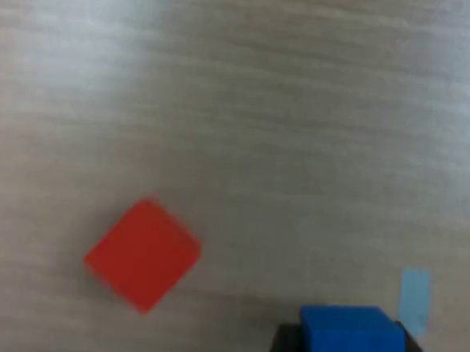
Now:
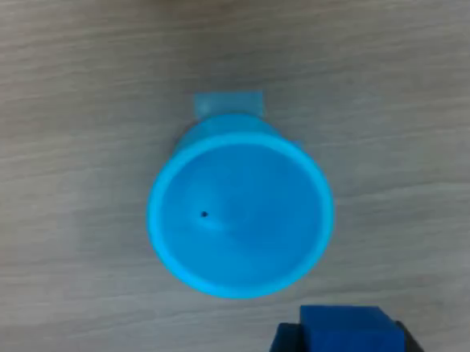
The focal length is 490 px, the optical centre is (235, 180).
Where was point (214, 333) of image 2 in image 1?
out of view
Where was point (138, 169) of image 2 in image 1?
out of view
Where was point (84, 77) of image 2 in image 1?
out of view
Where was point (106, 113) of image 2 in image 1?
out of view
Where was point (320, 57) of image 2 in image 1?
out of view
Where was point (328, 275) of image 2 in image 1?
out of view
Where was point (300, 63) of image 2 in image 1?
out of view
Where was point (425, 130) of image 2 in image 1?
out of view
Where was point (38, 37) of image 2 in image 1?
out of view
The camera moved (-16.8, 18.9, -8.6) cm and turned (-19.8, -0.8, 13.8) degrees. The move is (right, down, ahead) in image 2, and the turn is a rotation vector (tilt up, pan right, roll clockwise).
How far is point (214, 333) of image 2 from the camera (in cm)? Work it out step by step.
Same point in image 1: out of view, so can't triangulate
Estimated depth: about 37.9 cm
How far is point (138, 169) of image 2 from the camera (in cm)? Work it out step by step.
Same point in image 1: out of view, so can't triangulate
Estimated depth: about 32.8 cm
